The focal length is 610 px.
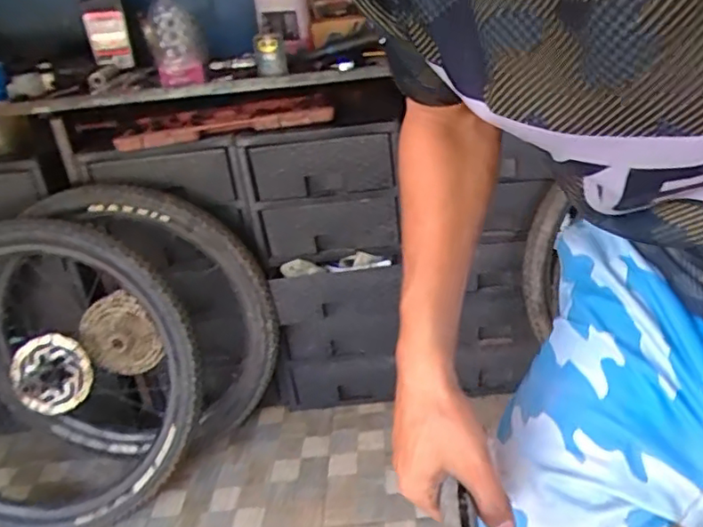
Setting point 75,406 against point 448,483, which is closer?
point 448,483

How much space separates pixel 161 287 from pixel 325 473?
56.9 cm

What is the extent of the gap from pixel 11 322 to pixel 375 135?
36.43 inches

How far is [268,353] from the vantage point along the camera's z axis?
56.99 inches

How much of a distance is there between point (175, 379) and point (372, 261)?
19.45 inches

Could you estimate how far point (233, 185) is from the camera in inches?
53.28

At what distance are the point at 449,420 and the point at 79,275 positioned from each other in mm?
1255

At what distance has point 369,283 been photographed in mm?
1414

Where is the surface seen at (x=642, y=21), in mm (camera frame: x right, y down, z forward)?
(87, -73, 172)

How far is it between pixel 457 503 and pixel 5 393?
1.300 m

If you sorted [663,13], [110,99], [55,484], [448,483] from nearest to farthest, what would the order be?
[663,13], [448,483], [110,99], [55,484]

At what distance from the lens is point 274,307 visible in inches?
55.49

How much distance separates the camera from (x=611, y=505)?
490 millimetres

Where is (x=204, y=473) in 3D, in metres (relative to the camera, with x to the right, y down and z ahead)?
(-0.346, 0.495, 1.514)

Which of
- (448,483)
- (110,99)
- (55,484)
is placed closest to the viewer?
(448,483)

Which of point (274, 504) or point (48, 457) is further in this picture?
point (48, 457)

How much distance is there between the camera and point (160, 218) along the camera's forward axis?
1.350m

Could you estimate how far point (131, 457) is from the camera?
155.7cm

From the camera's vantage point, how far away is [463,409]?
0.448 m

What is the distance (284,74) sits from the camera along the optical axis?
1.217 meters

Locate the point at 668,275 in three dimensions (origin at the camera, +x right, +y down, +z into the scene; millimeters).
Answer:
(254, 9, 471)

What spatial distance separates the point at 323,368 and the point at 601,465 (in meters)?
1.133

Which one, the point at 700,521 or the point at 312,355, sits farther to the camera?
the point at 312,355
